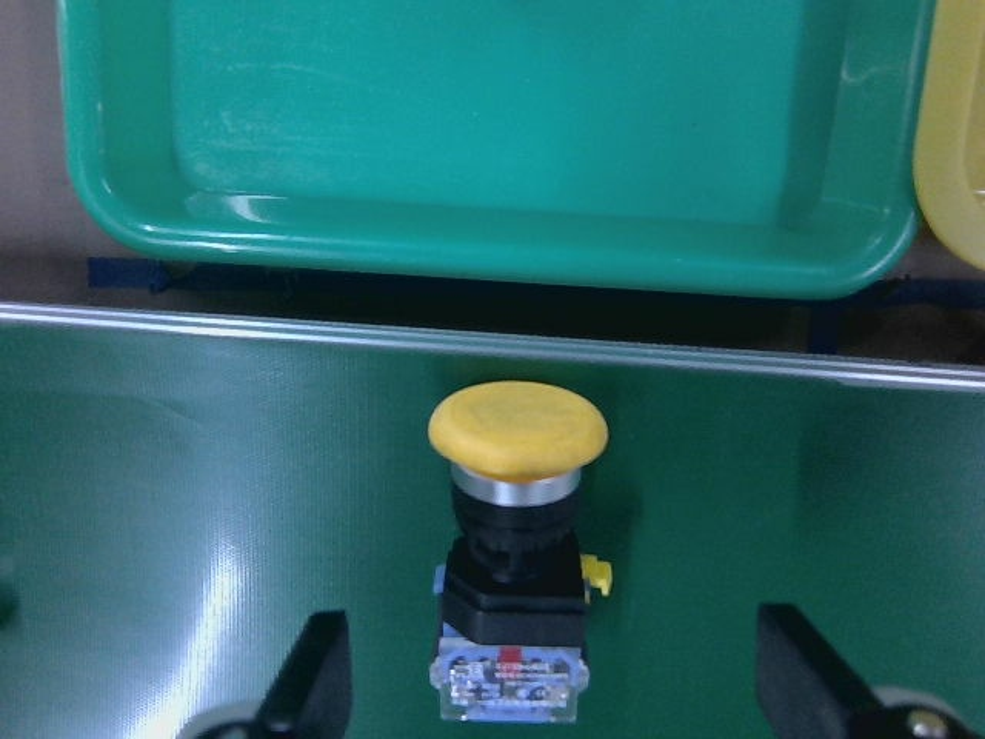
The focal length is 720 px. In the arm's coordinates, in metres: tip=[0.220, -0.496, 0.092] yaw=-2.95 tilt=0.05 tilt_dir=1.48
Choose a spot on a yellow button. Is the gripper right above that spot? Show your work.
Yellow button: pixel (511, 430)
Going straight down, the gripper lands at: (548, 627)
Error right in the image ≈ -0.008 m
Error up in the image ≈ 0.045 m
Image right, in the arm's axes = (cos(yaw), sin(yaw)) = (cos(-2.95), sin(-2.95)) = (-0.982, -0.190)
Image up, in the arm's axes = (-sin(yaw), cos(yaw)) = (0.190, -0.982)
Move = error right · image right + error up · image up = -0.008 · (-0.982, -0.190) + 0.045 · (0.190, -0.982) = (0.016, -0.043) m
New position = tip + move = (0.220, -0.496) + (0.016, -0.043) = (0.236, -0.539) m
Length of the move = √(0.016² + (-0.043)²) = 0.046 m
Lined up (within 0.02 m)? 0.046 ≥ 0.02, so no
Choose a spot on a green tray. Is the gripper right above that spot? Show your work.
Green tray: pixel (657, 145)
Going straight down, the gripper lands at: (548, 627)
Error right in the image ≈ 0.041 m
Error up in the image ≈ 0.115 m
Image right, in the arm's axes = (cos(yaw), sin(yaw)) = (cos(-2.95), sin(-2.95)) = (-0.982, -0.190)
Image up, in the arm's axes = (-sin(yaw), cos(yaw)) = (0.190, -0.982)
Move = error right · image right + error up · image up = 0.041 · (-0.982, -0.190) + 0.115 · (0.190, -0.982) = (-0.018, -0.121) m
New position = tip + move = (0.220, -0.496) + (-0.018, -0.121) = (0.202, -0.617) m
Length of the move = √((-0.018)² + (-0.121)²) = 0.122 m
Lined up (within 0.02 m)? 0.122 ≥ 0.02, so no
